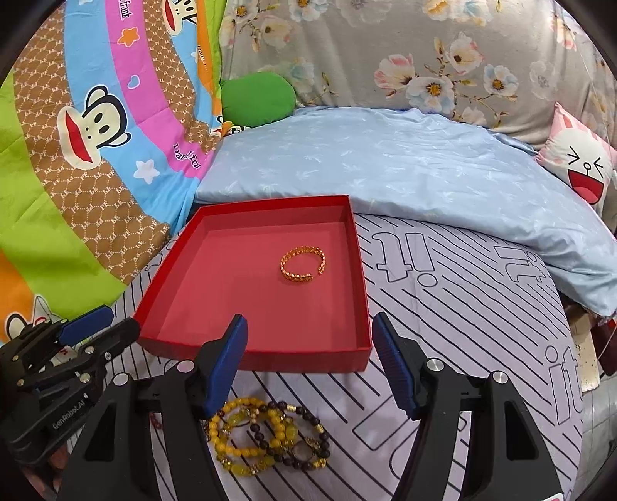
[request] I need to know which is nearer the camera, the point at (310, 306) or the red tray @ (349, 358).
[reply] the red tray @ (349, 358)
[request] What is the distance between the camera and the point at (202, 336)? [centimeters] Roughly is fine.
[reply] 24 cm
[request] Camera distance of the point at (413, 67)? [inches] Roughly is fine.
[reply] 26 in
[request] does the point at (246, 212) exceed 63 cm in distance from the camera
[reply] no
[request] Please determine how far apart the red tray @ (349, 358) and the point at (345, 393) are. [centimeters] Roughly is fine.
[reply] 4 cm
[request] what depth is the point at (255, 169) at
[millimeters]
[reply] 473 mm
